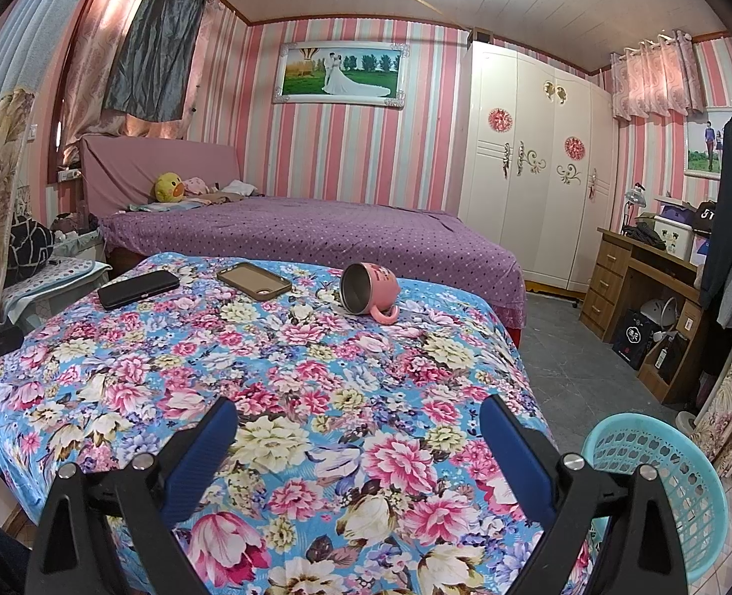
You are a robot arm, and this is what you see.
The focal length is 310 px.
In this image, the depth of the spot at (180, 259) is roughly 595 mm.
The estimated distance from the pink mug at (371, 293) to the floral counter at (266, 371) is 185 mm.
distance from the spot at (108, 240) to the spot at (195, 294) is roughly 1264 mm
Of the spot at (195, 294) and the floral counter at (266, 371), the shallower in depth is the floral counter at (266, 371).
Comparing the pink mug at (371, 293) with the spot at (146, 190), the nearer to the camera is the pink mug at (371, 293).
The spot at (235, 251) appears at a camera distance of 1145 mm.
